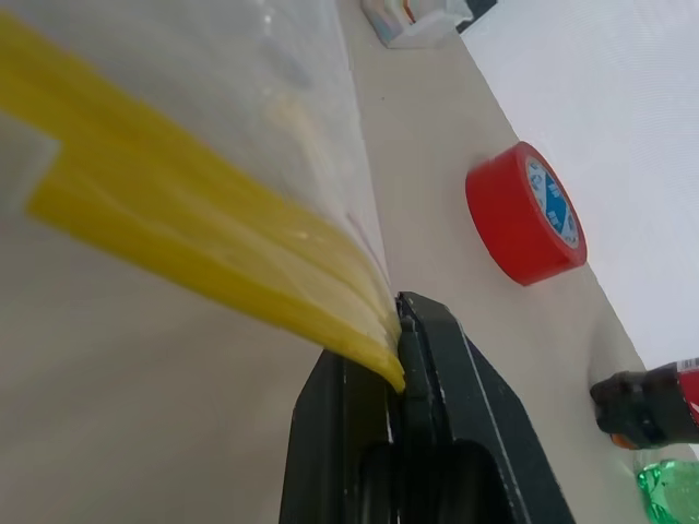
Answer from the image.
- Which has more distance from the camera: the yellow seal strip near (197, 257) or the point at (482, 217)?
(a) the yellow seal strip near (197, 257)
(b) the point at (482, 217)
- b
